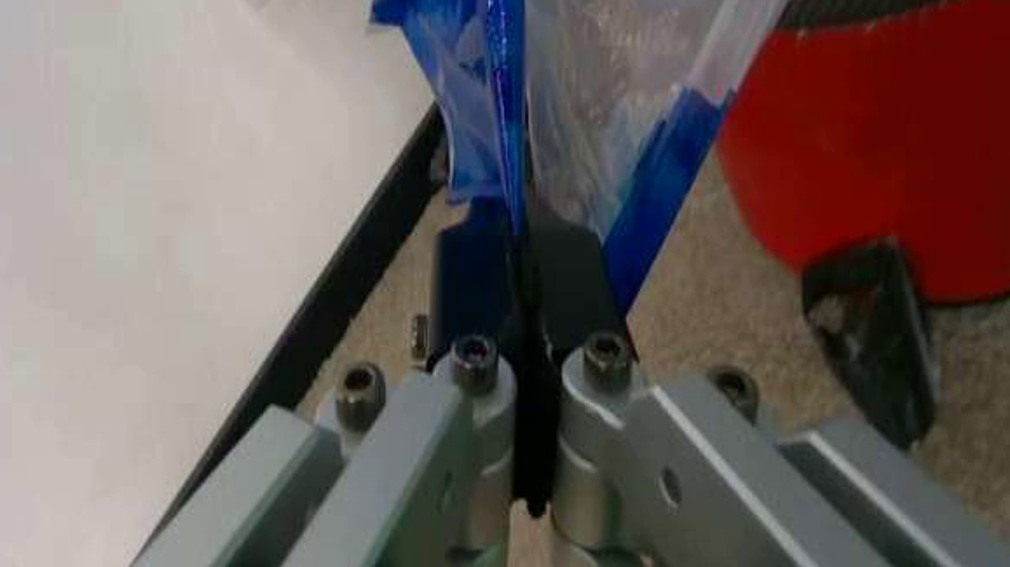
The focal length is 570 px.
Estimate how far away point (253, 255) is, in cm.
49.1
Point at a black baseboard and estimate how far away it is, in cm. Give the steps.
Pixel: (346, 276)
Edges: (296, 313), (338, 341)
Apparent size = sqrt((338 - 296)^2 + (341 - 313)^2) = 50 px
True size: about 4.5 cm
Depth = focal length * true size / apparent size = 570 * 4.5 / 50 = 51.3 cm
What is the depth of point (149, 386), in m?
0.476
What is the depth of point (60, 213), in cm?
41.6
